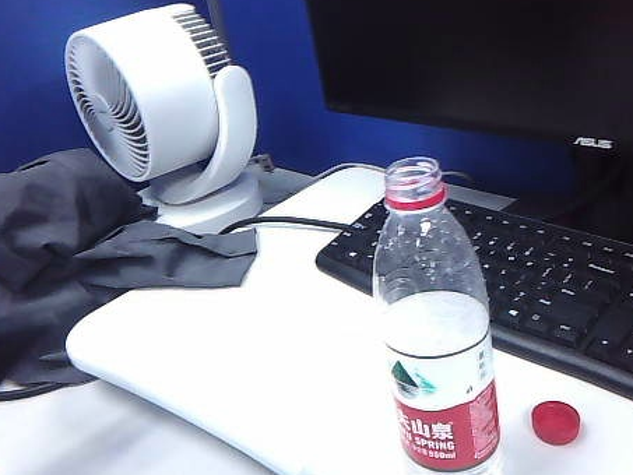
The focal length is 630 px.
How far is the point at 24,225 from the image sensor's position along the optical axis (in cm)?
67.5

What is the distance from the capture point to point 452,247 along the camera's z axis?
1.066 feet

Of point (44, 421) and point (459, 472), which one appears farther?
point (44, 421)

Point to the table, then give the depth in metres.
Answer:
(245, 359), 0.568 metres

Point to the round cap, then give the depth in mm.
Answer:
(558, 422), 433 mm

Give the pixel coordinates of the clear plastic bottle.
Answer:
[438,347]

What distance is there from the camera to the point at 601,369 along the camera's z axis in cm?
46.2

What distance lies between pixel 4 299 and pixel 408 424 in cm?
47.2

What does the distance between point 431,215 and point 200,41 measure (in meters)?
0.562

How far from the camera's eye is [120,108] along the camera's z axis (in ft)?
2.577

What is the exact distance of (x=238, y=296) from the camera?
0.654 m

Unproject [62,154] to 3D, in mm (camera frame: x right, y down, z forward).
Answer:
(-293, -96, 755)

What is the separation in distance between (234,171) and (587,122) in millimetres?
468

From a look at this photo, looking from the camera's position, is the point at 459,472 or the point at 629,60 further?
the point at 629,60

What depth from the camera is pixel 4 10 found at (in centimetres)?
80.8

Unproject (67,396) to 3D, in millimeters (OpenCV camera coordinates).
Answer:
(-241, 154, 631)

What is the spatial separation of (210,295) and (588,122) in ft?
1.303

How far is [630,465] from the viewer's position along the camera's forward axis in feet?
1.327

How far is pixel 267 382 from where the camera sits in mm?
537

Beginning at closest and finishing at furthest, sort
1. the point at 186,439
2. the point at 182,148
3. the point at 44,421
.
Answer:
the point at 186,439 < the point at 44,421 < the point at 182,148
